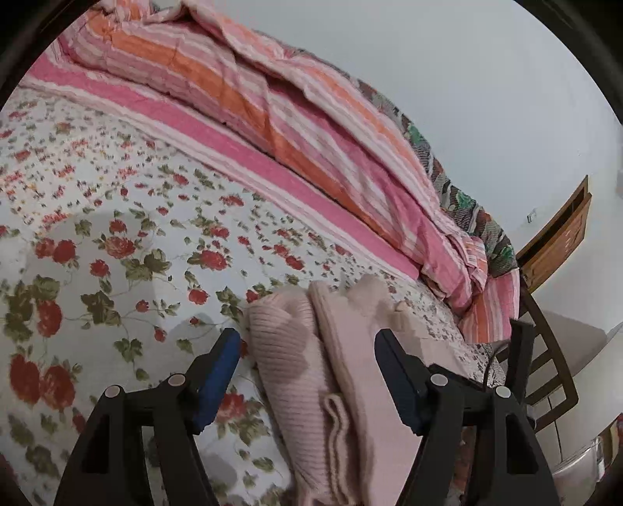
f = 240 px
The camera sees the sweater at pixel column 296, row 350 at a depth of 143 millimeters.
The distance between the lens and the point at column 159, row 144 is 219 millimeters.
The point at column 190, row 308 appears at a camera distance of 136 millimeters.
